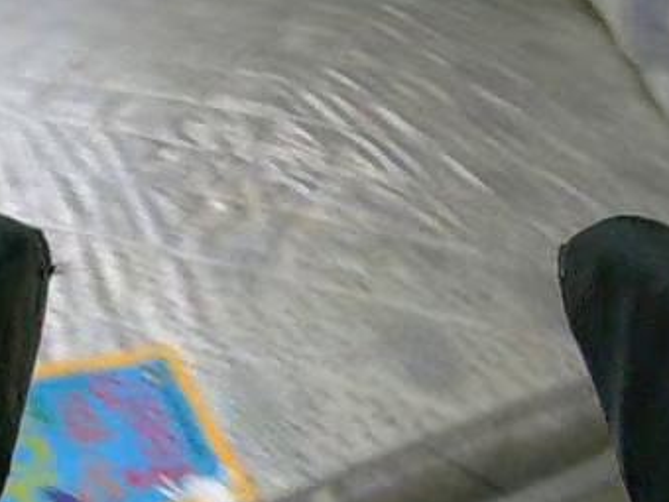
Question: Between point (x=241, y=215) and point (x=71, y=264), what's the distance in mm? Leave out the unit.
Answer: 169

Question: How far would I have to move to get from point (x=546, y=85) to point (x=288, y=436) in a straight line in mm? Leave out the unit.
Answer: 666

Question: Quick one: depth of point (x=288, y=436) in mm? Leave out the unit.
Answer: 574

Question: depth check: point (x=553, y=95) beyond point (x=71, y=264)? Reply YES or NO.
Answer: YES

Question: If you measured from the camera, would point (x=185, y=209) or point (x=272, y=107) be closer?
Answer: point (x=185, y=209)

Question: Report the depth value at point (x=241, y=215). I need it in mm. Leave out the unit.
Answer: 776

